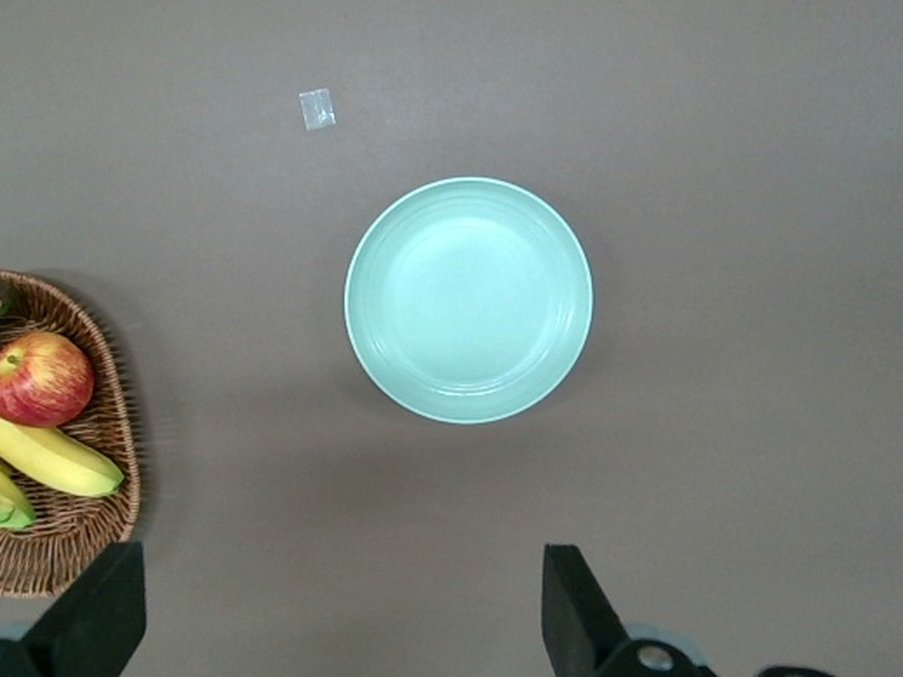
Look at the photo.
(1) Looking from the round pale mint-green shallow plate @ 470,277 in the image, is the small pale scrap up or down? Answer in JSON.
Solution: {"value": "up"}
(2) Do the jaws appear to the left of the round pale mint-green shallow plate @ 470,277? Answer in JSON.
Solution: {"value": true}
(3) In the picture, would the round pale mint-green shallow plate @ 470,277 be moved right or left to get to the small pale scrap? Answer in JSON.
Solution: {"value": "left"}
